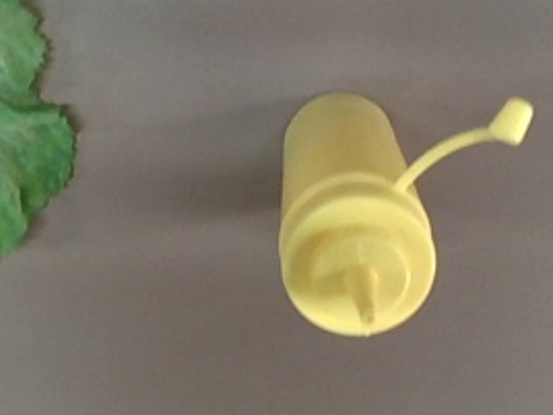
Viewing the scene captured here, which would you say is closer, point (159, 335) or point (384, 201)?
point (384, 201)

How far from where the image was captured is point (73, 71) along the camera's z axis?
458 millimetres

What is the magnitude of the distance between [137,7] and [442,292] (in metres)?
0.253

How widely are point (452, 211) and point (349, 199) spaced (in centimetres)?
18.9

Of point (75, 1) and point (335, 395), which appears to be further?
point (335, 395)

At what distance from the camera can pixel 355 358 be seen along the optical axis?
0.525 metres

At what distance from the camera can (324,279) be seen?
314 millimetres

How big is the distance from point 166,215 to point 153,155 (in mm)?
39

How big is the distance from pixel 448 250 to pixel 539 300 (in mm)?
69

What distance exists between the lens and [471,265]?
49.8 cm

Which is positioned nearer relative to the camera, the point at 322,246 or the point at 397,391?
the point at 322,246

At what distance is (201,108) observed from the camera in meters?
0.464

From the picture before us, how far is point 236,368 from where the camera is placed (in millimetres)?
530

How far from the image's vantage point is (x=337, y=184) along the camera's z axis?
32.6cm

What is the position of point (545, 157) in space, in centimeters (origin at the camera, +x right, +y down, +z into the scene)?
(15.8, -2.9, 47.0)

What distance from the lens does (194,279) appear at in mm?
506

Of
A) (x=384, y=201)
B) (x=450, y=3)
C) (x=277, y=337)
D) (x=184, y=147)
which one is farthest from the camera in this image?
(x=277, y=337)

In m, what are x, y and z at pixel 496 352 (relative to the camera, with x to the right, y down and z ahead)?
(0.143, 0.094, 0.521)

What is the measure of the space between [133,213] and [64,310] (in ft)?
0.276

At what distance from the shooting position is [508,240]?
19.31 inches

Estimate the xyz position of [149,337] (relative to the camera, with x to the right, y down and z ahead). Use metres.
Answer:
(-0.083, 0.085, 0.523)

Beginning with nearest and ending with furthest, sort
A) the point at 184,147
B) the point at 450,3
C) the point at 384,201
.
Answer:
the point at 384,201 → the point at 450,3 → the point at 184,147

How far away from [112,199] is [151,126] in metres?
0.053
